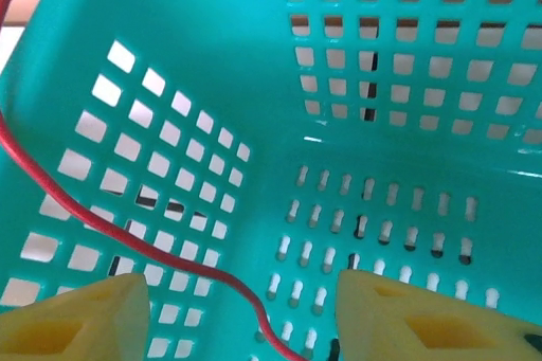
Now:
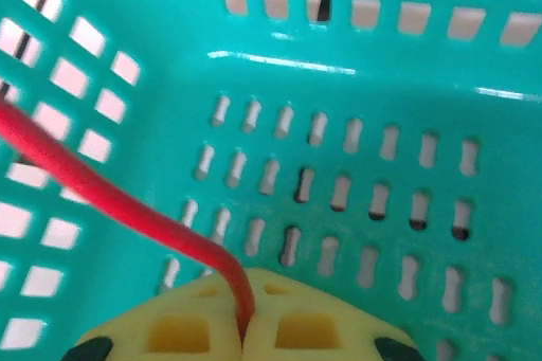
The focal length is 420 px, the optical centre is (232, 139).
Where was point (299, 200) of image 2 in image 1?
[357, 237]
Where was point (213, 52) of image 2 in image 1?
[296, 138]
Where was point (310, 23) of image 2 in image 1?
[362, 119]
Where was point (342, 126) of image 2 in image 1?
[385, 187]
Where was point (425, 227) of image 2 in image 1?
[441, 255]
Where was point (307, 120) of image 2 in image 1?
[361, 183]
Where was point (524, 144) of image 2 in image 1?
[508, 201]
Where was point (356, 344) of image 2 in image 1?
on the gripper
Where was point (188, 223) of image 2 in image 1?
[284, 251]
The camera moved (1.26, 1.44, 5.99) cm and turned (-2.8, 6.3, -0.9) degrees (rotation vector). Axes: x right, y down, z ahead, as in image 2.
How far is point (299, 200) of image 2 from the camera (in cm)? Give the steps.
In image 1: (357, 237)
Lens distortion: small
Without the rotation = (357, 237) rotated by (2.8, -6.3, 0.9) degrees = (306, 215)
Parallax in y = 215 - 200 = 15 px
Pixels from centre = 215 - 139 = 76 px
Depth = (focal length × move down - pixels from centre × move ahead) / parallax = (420 × 1.44 - 76 × 5.99) / 15 = (604.8 - 455.24) / 15 = 149.56 / 15 = 10.0 cm
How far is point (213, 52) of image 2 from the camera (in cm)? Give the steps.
In image 1: (296, 138)
Lens distortion: small
Without the rotation = (296, 138) rotated by (2.8, -6.3, 0.9) degrees = (250, 118)
Parallax in y = 118 - 52 = 66 px
Pixels from centre = 118 - 139 = -21 px
Depth = (focal length × move down - pixels from centre × move ahead) / parallax = (420 × 1.44 - (-21) × 5.99) / 66 = (604.8 - (-125.79)) / 66 = 730.59 / 66 = 11.1 cm
